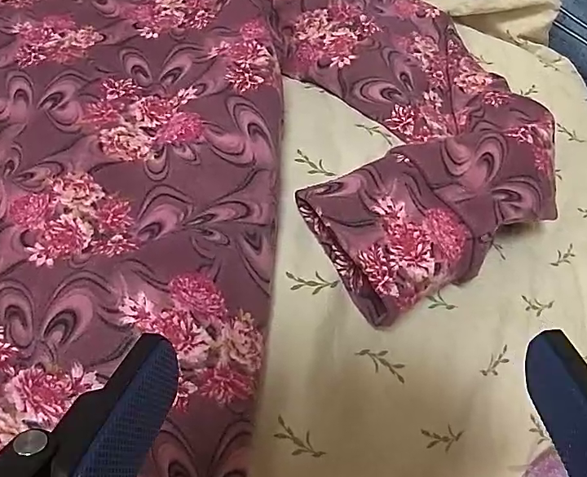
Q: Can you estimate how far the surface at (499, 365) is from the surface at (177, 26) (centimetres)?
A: 31.2 cm
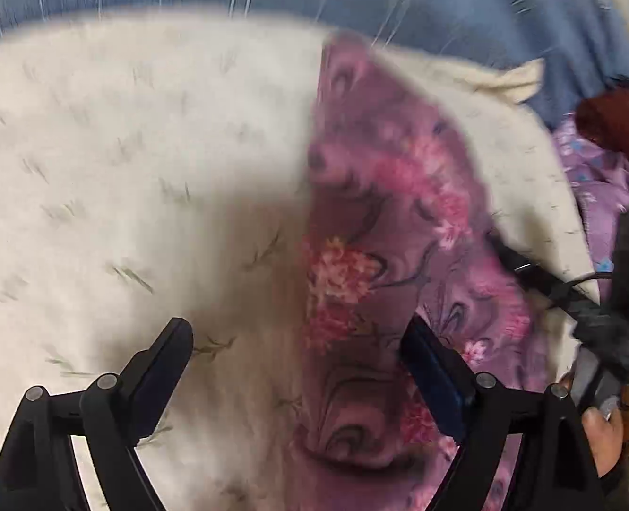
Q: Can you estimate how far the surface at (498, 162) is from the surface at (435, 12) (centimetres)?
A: 18.8 cm
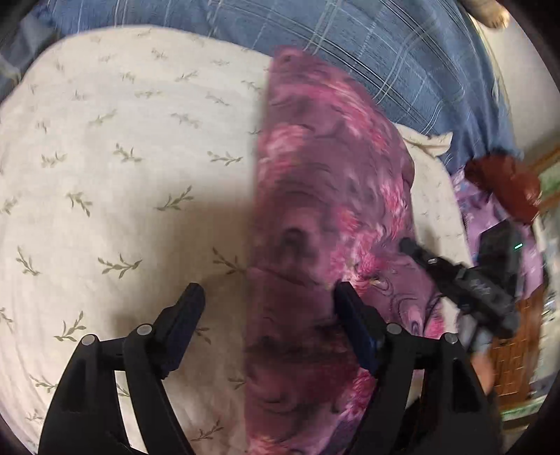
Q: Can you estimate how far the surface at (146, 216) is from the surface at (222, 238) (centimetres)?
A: 4.7 cm
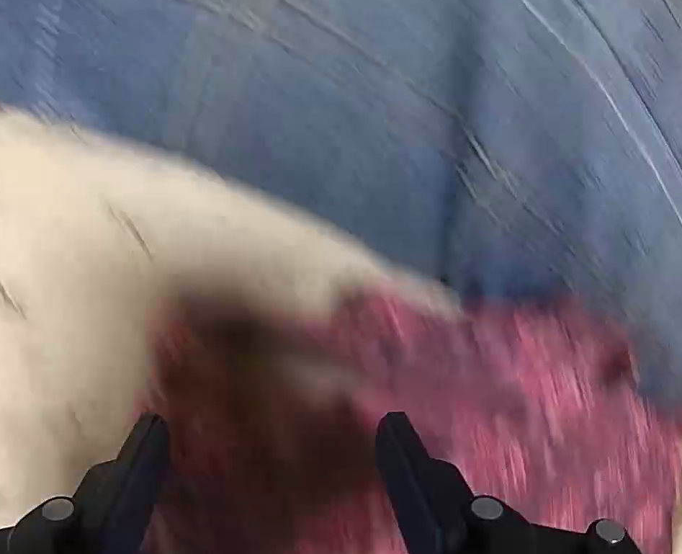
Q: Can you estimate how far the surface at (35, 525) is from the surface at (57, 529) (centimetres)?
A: 0.5 cm
